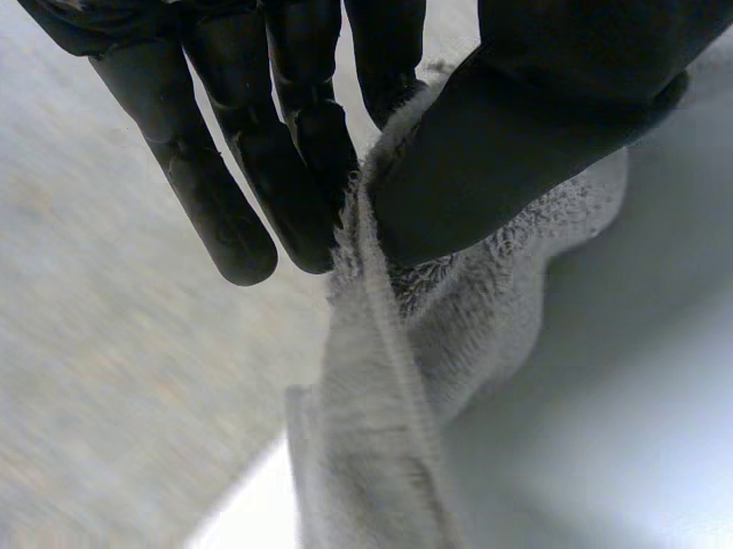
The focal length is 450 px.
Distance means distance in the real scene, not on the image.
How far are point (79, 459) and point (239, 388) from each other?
0.618 feet

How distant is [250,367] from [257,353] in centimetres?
1.9

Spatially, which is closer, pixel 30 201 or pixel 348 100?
pixel 30 201

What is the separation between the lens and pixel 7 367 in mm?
481

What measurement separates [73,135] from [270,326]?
31.6cm

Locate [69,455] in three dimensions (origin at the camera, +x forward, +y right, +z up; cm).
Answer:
(50.0, -33.5, -20.0)

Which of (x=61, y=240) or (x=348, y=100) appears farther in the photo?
(x=348, y=100)

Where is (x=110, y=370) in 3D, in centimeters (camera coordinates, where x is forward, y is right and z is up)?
(51.7, -29.7, -10.6)

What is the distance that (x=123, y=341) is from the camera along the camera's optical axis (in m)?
0.522

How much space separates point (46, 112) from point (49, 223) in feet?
0.407

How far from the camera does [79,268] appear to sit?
0.507 m

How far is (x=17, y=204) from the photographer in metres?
0.486

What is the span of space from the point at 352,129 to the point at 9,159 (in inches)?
15.87

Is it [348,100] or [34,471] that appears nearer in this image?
[34,471]

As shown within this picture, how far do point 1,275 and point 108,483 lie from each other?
261 mm

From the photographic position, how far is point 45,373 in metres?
0.493

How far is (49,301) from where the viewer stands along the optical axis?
49.6 centimetres

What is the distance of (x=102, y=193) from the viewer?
0.516m

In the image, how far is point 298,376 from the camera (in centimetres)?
59.5

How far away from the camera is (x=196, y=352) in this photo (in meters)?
0.551

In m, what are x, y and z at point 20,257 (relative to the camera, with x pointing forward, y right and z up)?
(0.486, -0.379, 0.022)
